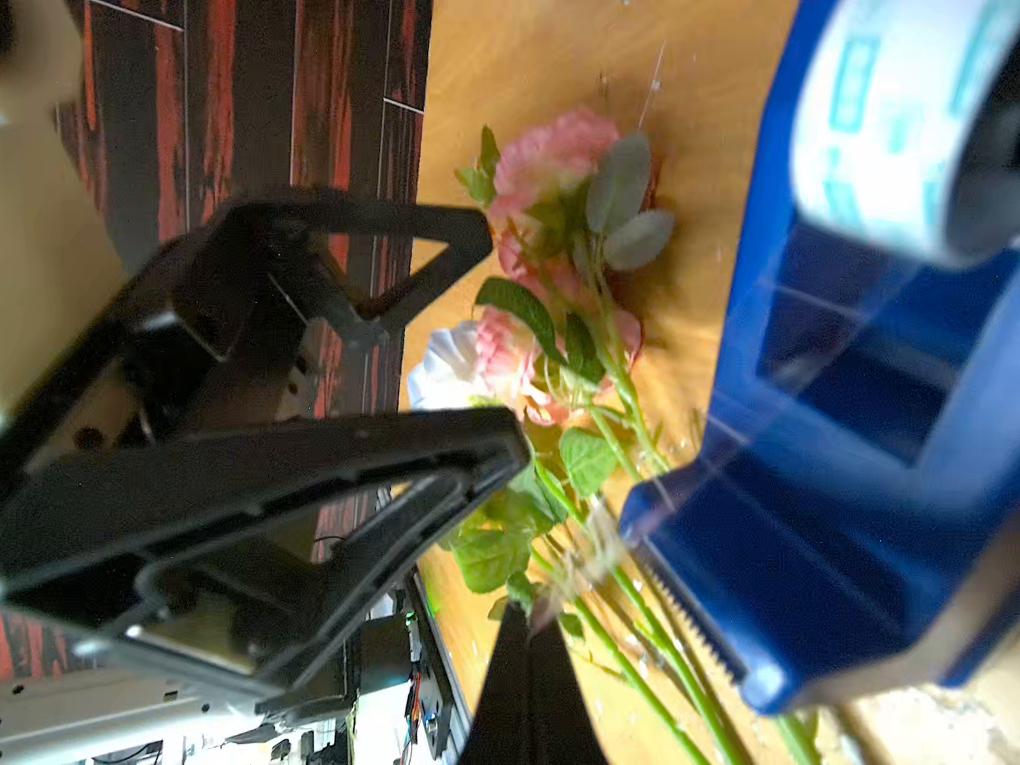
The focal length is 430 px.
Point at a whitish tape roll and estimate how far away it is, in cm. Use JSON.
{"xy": [910, 59], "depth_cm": 5.3}
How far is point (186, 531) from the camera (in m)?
0.07
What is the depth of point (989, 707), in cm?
9.1
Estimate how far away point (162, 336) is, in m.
0.10
